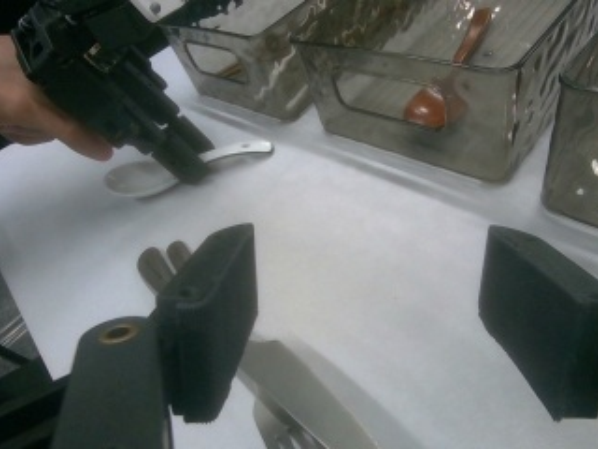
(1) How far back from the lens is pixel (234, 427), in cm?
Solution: Approximately 19.2cm.
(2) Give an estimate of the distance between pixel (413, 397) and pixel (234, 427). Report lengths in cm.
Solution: Approximately 8.4cm.
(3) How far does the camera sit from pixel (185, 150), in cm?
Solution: Approximately 30.9cm.
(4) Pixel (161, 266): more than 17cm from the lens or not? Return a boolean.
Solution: True
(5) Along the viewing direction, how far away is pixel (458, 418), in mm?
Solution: Approximately 163mm.
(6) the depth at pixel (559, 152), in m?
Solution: Approximately 0.179m.
